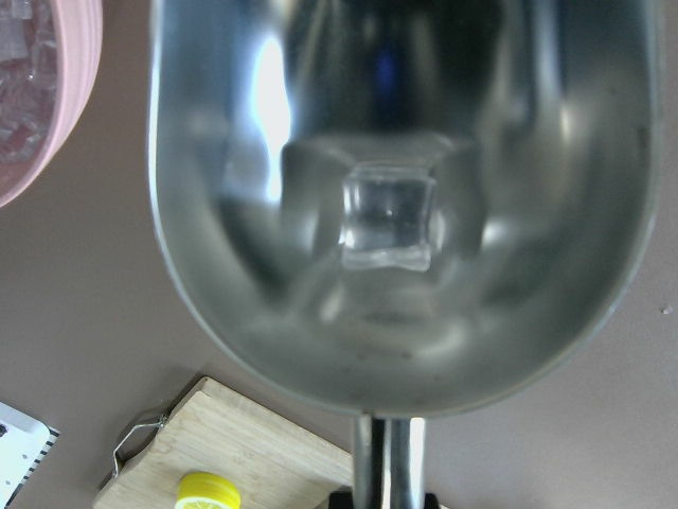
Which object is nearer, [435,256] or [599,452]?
[435,256]

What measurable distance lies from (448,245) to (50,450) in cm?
48.6

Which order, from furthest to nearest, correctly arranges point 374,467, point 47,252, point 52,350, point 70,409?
point 70,409
point 52,350
point 47,252
point 374,467

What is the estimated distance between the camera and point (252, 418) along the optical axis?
403 mm

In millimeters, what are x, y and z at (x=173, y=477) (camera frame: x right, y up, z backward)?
(-155, -209, -455)

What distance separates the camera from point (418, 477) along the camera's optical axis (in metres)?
0.116

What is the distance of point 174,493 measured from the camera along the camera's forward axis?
1.539 feet

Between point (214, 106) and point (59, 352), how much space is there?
316 mm

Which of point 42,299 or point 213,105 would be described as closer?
point 213,105

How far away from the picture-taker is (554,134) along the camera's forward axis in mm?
191

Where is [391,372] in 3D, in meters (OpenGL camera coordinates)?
(0.016, -0.037, -0.152)

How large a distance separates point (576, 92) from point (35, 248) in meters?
0.354

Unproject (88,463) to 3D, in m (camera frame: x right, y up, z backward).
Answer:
(-0.251, -0.210, -0.487)

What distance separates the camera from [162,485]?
46.3 cm

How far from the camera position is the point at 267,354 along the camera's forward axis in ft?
0.500

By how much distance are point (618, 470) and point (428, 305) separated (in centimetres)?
36.8

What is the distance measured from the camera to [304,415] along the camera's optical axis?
1.375 ft

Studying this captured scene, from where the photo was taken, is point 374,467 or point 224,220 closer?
point 374,467

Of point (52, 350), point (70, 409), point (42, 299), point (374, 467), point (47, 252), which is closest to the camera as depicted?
point (374, 467)

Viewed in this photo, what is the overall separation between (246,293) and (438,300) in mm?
69

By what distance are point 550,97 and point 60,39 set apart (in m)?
0.185

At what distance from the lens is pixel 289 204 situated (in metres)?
0.180

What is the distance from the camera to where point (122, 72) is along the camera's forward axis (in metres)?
0.277
